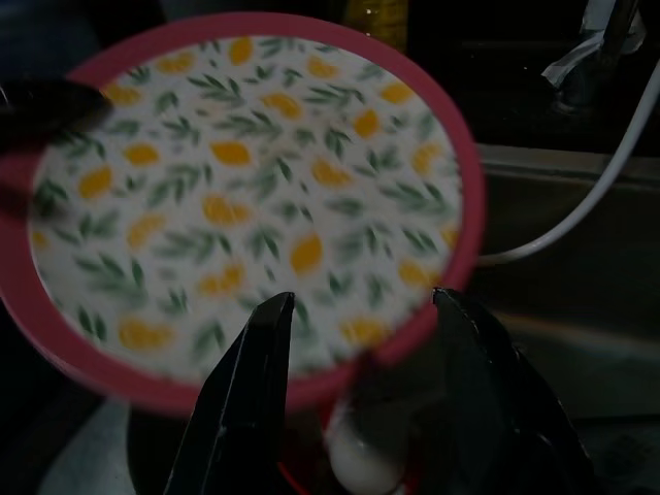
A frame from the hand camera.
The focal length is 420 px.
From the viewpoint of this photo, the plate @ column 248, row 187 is 20.7 centimeters away.
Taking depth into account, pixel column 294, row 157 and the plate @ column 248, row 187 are 3.0 centimeters apart.
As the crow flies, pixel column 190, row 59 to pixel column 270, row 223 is 12.4 centimeters.
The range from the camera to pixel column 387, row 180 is 21.0 centimeters.
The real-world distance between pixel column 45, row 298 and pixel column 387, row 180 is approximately 15.9 centimeters.
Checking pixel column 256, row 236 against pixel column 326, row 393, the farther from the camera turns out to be pixel column 256, row 236.
